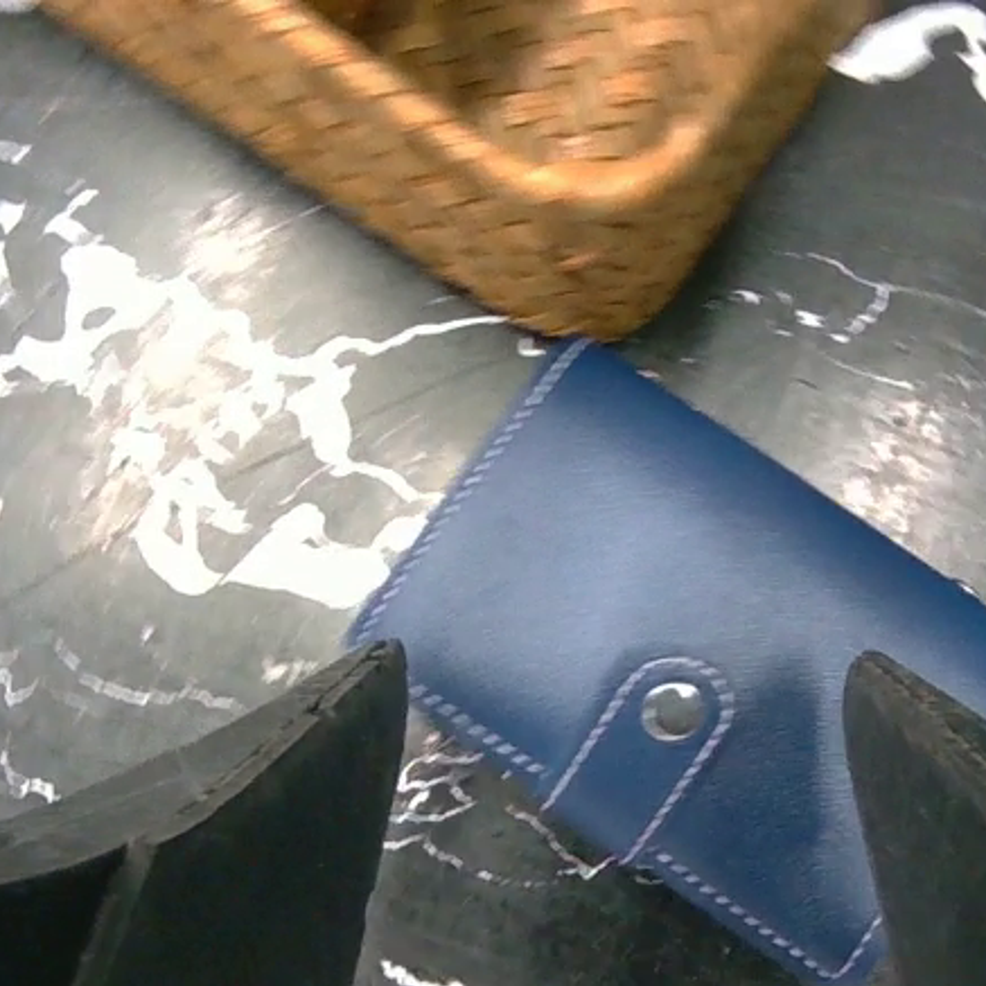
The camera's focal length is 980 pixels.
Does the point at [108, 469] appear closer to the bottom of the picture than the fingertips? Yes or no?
No
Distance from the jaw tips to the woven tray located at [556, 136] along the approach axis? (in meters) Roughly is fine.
0.11
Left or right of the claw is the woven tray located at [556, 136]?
left
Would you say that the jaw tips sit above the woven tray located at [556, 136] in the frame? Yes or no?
No
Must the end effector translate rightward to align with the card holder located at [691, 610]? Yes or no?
Yes
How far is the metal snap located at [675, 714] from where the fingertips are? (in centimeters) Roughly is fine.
2
